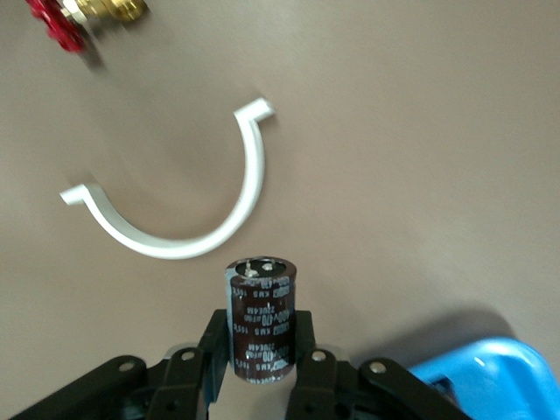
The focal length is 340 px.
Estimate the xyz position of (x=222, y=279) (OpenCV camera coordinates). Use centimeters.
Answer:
(-5.6, 6.2, 31.7)

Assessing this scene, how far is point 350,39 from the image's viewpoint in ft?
0.86

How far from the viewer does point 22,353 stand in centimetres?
36.7

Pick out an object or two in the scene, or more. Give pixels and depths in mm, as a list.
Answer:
- tray (491, 367): 298 mm
- white C-shaped clamp (177, 248): 293 mm
- red handle (63, 31): 254 mm

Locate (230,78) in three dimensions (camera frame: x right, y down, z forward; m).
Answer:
(-0.043, -0.112, 0.280)

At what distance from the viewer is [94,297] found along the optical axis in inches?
13.40

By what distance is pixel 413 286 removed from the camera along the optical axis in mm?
295

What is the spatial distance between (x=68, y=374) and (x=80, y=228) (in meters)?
0.17

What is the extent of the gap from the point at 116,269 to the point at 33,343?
0.14 m

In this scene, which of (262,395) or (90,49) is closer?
(90,49)

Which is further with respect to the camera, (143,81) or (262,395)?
(262,395)

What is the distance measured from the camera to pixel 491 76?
255 millimetres

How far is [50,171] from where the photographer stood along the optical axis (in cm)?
31.8

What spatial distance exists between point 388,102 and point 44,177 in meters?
0.32

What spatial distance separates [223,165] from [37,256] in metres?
0.22

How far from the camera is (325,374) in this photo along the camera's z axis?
10.7cm

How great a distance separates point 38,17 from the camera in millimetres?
246

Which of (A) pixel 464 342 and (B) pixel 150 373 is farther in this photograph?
(A) pixel 464 342
